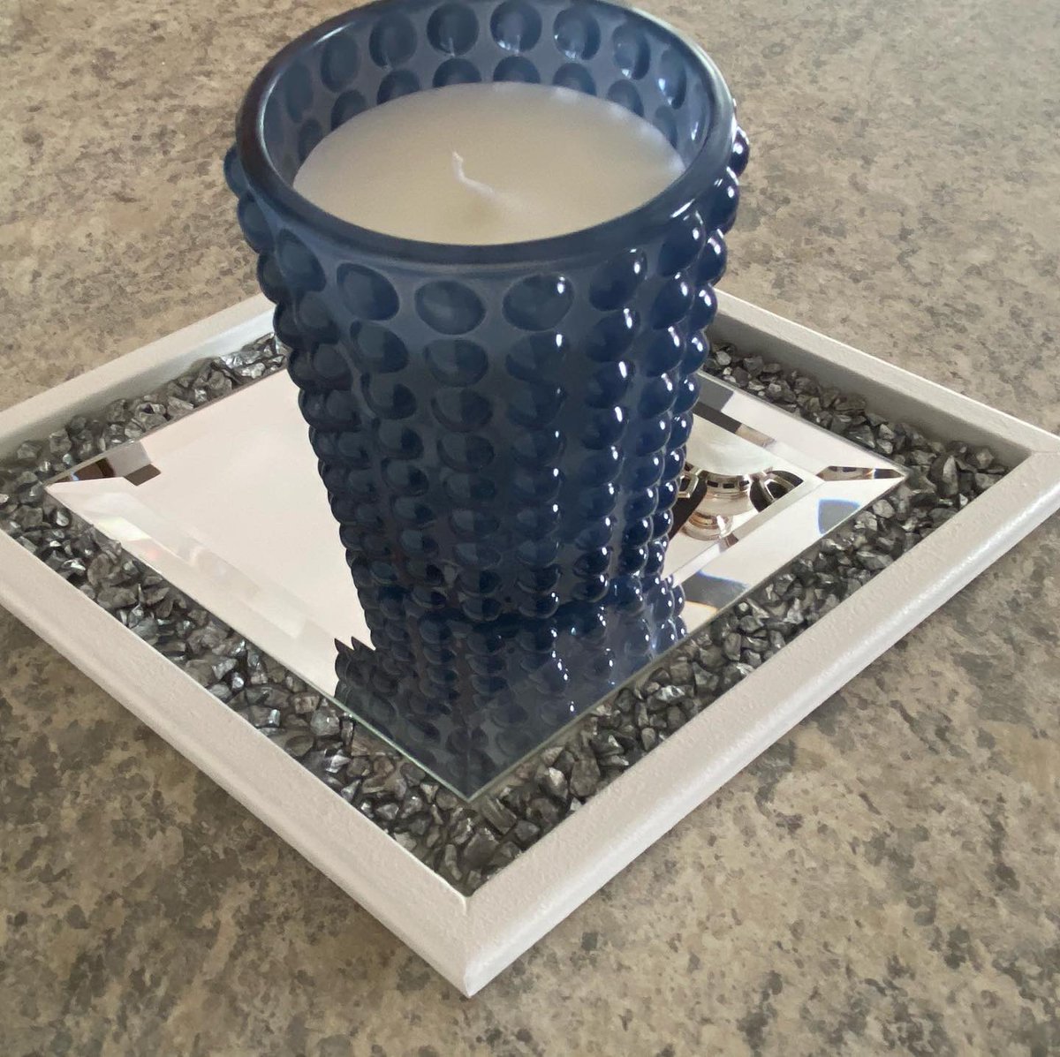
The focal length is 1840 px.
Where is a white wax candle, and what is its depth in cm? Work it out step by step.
Location: (488, 165)
Edges: (298, 171), (677, 155)
Apparent size = √((677 − 298)² + (171 − 155)²) = 379 px
Actual size ≈ 7.2 cm
Distance from the camera = focal length × actual size ÷ apparent size = 1840 × 7.2 ÷ 379 = 35.0 cm
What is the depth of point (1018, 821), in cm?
35.4
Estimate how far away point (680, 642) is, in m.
0.387
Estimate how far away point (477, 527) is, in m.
0.359
